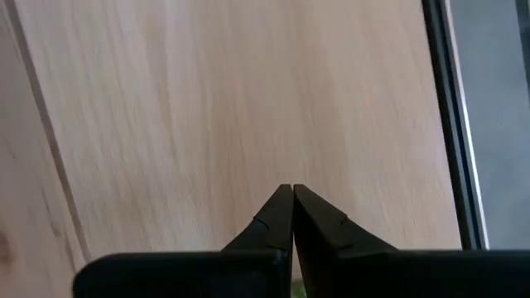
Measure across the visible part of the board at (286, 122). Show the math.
Actual size ≈ 40.8 cm
Endpoints: (54, 129), (439, 118)
Size in the image = √((439 - 54)² + (129 - 118)²) = 385 px
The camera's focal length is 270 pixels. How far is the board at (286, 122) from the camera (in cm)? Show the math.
Distance = focal length · actual size / size in the image = 270 · 40.8 / 385 = 28.6 cm
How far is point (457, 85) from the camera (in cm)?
31.2
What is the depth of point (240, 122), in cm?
27.9
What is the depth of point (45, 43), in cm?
24.4
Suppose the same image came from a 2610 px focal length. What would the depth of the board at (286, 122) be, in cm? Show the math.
Distance = focal length · actual size / size in the image = 2610 · 40.8 / 385 = 276.6 cm
